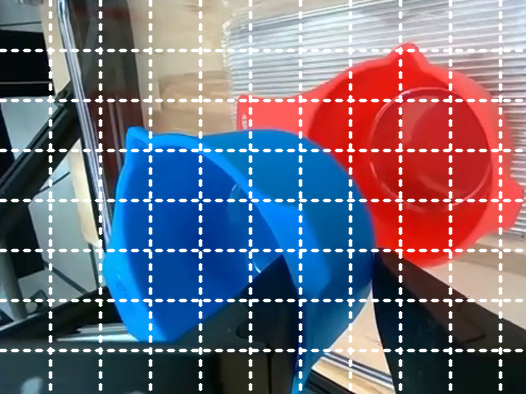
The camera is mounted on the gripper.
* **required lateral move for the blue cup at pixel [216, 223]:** left
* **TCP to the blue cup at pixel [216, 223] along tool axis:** 3.0 centimeters
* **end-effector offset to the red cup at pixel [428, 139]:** right 5.4 centimeters, up 1.5 centimeters and forward 9.8 centimeters
